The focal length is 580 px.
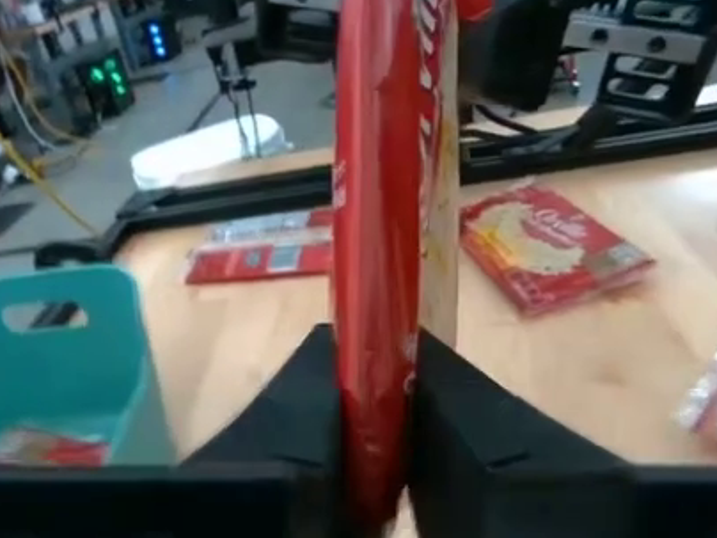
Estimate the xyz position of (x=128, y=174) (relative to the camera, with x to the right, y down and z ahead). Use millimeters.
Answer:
(-1396, -571, 3380)

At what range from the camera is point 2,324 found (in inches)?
14.25

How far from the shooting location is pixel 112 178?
3.36 meters

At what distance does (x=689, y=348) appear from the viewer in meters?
0.38

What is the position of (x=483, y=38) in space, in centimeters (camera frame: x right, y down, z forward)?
(4.2, -7.8, 19.7)

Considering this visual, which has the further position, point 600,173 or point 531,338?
point 600,173

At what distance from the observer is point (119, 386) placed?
0.38m

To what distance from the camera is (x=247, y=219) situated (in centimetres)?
62.4

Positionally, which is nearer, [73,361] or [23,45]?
[73,361]

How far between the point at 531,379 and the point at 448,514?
0.32 meters

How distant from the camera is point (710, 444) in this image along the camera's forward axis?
318 millimetres

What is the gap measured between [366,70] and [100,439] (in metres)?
0.34

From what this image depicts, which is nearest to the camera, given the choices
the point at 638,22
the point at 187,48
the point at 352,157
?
the point at 352,157

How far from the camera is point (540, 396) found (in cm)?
36.4

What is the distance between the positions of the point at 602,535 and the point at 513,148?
627 mm

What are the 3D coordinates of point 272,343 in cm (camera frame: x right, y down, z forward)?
(-6.8, 5.8, 44.9)

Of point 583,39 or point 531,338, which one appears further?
point 531,338

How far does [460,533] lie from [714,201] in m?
0.54

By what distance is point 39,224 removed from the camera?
295.2 centimetres

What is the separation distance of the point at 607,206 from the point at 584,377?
0.23 metres

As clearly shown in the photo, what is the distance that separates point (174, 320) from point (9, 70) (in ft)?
14.86

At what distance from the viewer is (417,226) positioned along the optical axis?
3.31 inches

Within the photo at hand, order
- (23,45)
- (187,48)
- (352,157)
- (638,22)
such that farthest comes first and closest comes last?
(187,48), (23,45), (638,22), (352,157)
